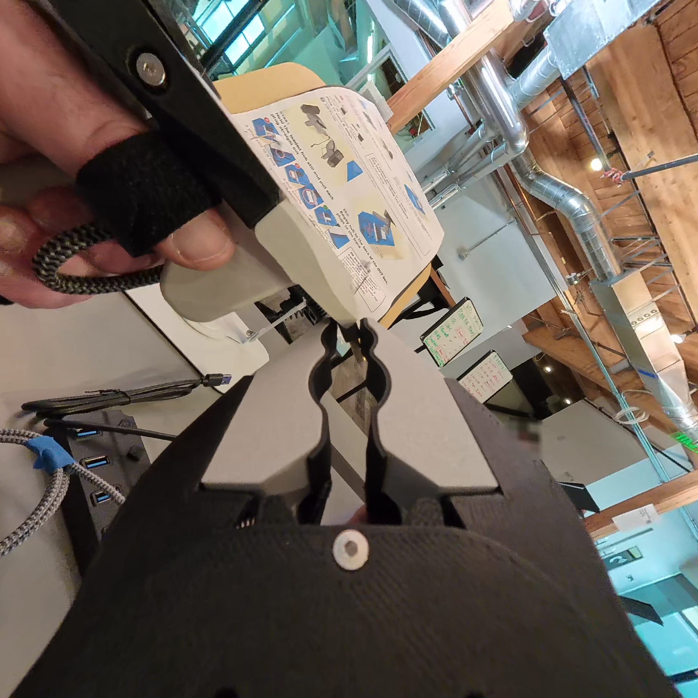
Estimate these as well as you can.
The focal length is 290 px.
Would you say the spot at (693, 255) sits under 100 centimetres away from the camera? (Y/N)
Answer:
N
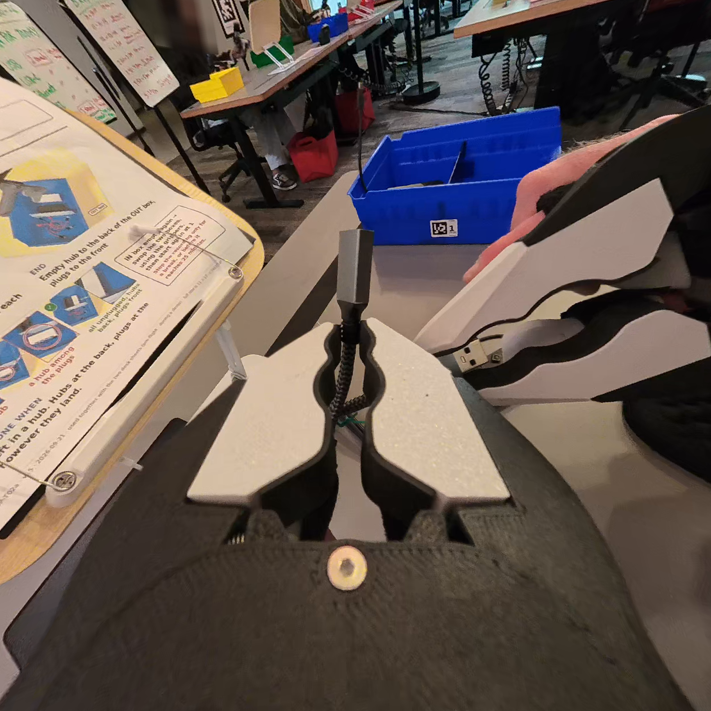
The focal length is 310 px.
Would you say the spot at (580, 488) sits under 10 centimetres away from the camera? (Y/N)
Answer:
N
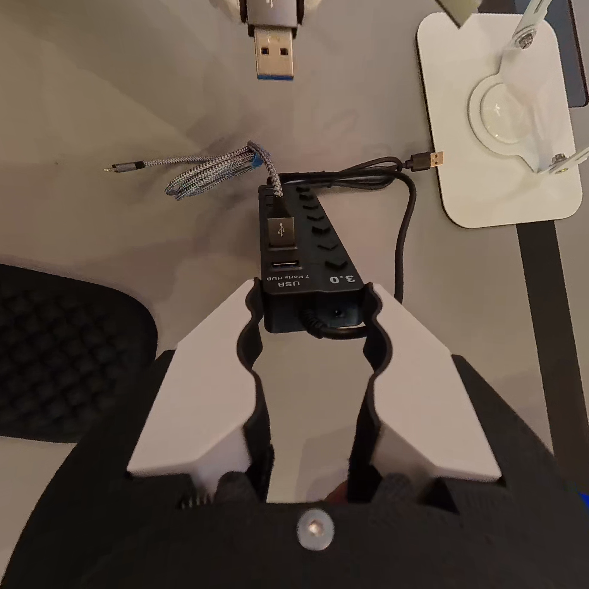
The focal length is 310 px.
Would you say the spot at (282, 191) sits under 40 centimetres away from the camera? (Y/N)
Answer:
Y
